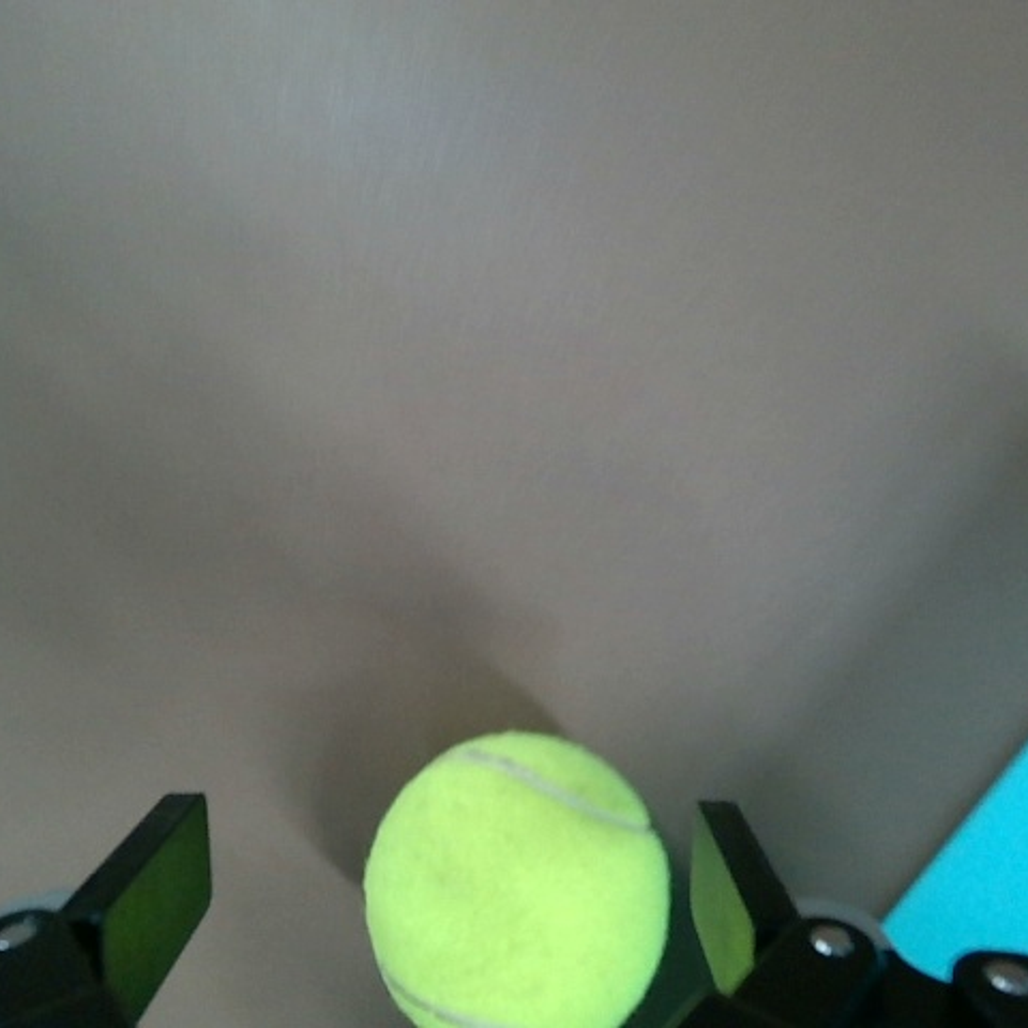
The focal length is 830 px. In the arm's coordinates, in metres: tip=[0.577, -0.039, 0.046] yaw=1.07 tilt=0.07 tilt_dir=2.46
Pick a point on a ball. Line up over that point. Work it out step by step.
Ball: at (519, 879)
Going straight down, the gripper lands at: (458, 819)
Offset right in the image ≈ 0.012 m
Offset up in the image ≈ -0.007 m
Image right, in the arm's axes = (cos(yaw), sin(yaw)) = (cos(1.07), sin(1.07)) = (0.480, 0.877)
Image up, in the arm's axes = (-sin(yaw), cos(yaw)) = (-0.877, 0.480)
Move = offset right × image right + offset up × image up = 0.012 × (0.480, 0.877) + (-0.007) × (-0.877, 0.480) = (0.012, 0.007) m
Target = tip + move = (0.577, -0.039) + (0.012, 0.007) = (0.589, -0.032) m
Distance to move = √(0.012² + 0.007²) = 0.014 m
Lined up before moving (within 0.02 m)? 0.014 < 0.02, so yes
